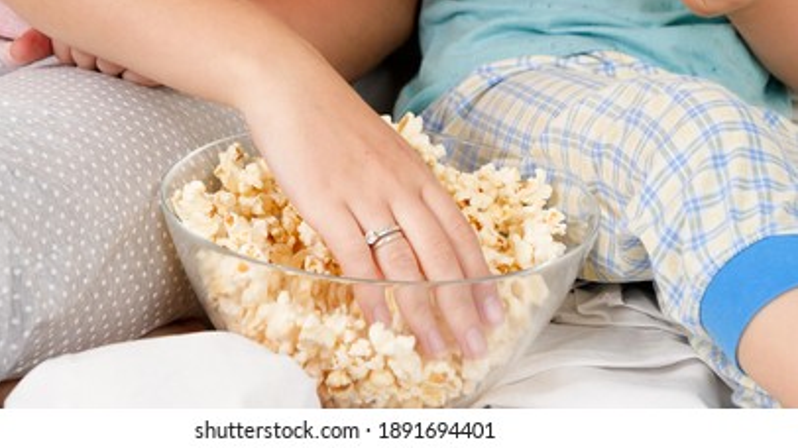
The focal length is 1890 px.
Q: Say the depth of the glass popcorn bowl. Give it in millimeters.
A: 999 millimetres
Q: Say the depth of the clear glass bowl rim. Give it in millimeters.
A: 976 millimetres
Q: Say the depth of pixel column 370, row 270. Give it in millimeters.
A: 1000 millimetres
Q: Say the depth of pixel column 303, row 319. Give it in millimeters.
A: 1004 millimetres
